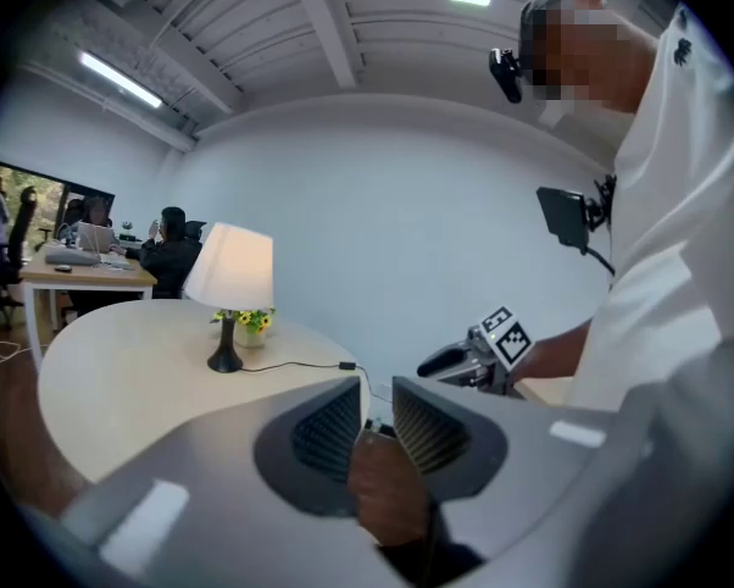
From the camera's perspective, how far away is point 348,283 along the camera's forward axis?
113.9 centimetres

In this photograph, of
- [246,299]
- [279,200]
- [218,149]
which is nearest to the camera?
[246,299]

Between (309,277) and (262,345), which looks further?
(309,277)

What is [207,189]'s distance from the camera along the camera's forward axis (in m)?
1.56

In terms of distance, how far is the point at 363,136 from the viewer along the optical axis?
1.09 meters

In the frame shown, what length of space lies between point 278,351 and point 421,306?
77.5 centimetres

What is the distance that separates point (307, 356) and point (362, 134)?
1.49 m

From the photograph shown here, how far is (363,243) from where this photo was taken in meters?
1.11

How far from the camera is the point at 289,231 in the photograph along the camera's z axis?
49.31 inches

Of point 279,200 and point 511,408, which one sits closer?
point 511,408

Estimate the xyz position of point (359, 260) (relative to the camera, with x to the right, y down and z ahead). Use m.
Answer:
(-0.049, -0.208, 1.120)

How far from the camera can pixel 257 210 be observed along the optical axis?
1.34 meters

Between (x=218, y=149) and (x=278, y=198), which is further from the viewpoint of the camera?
(x=218, y=149)

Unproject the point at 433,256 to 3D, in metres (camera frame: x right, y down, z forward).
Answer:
(0.385, -0.214, 1.016)

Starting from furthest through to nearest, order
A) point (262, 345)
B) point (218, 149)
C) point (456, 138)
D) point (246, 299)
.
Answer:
point (218, 149) → point (456, 138) → point (262, 345) → point (246, 299)

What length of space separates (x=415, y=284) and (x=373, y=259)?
291 millimetres

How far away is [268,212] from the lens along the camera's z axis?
4.285 feet

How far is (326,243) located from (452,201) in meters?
0.84

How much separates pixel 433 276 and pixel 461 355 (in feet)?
2.40

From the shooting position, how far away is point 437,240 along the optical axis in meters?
1.01

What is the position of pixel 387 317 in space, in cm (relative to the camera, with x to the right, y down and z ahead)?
(12.0, 14.2, 108.7)

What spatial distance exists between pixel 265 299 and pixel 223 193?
1.97m

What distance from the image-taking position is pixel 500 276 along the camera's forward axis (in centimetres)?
92.9
